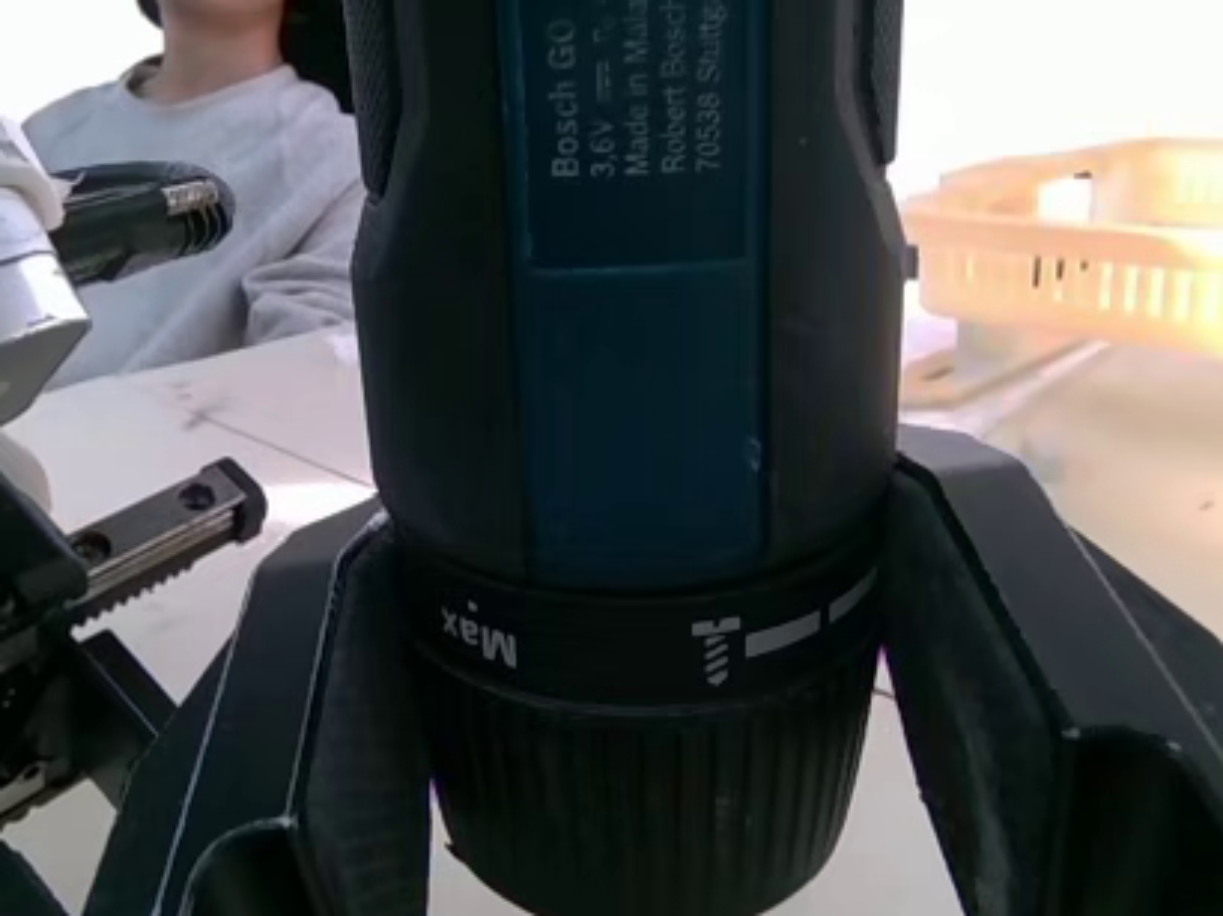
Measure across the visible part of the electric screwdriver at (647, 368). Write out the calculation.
Real size: about 3.5 cm
Edges: (362, 368), (896, 368)
Apparent size = 896 - 362 = 534 px
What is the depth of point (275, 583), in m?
0.08
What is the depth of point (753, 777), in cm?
8.1
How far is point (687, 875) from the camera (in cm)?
8.5
